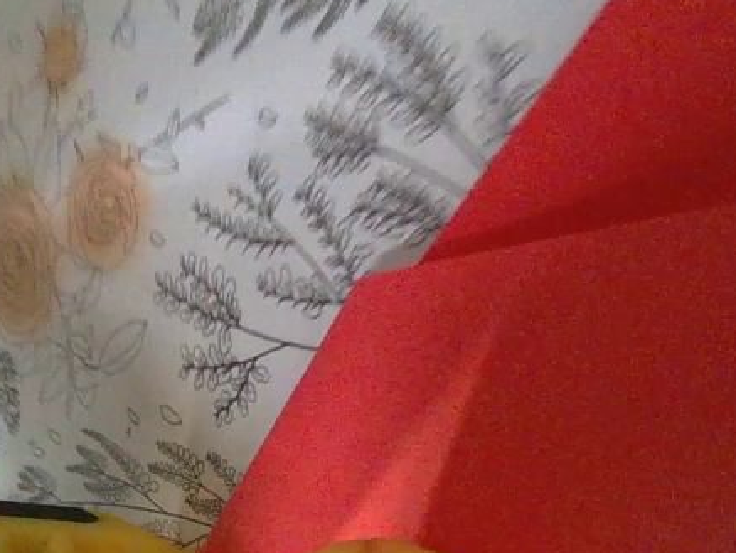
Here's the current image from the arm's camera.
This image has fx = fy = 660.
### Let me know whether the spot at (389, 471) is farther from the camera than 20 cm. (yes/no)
No

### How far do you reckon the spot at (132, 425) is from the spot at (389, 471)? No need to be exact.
Best guess: 7 cm.

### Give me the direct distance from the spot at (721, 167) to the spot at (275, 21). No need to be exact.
I get 8 cm.

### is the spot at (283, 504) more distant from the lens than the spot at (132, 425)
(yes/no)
No

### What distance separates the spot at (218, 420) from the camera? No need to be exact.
Estimated at 13 cm.

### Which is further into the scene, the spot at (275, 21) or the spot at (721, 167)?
The spot at (275, 21) is the farther one.

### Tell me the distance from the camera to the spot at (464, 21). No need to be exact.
10 cm from the camera.

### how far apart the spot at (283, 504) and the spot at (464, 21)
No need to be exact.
Around 8 cm.

